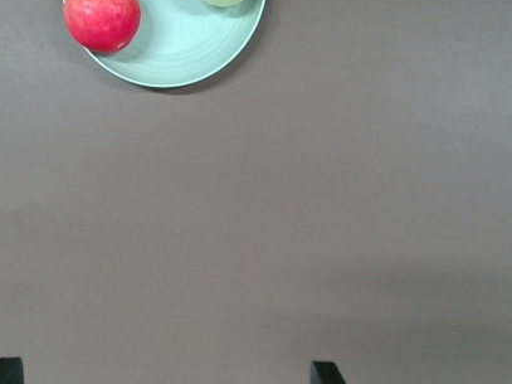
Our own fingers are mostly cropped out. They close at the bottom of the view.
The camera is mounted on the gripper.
What forward distance along the tool axis separates the fingertips from the red fruit at [101, 6]? In m, please. 0.350
Could you work out how far sideways the hand has to go to line up with the red fruit at [101, 6]? In m, please. Positive means right. -0.088
Where does the red fruit at [101, 6] lie vertically with respect to the gripper's line of approach, according to the wrist camera? In m, please. Positive means up. +0.209
